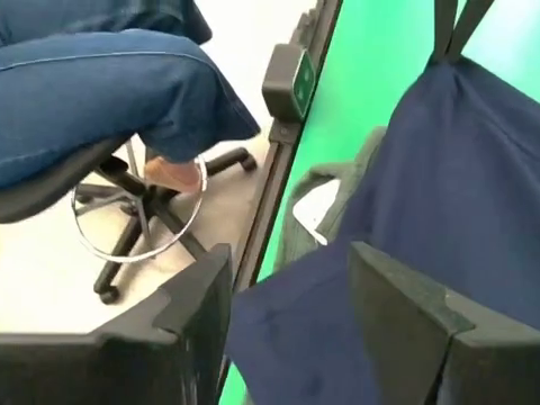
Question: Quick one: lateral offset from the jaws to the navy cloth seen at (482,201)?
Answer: 8.9 cm to the right

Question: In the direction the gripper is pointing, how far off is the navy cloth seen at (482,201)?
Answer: 5.3 cm

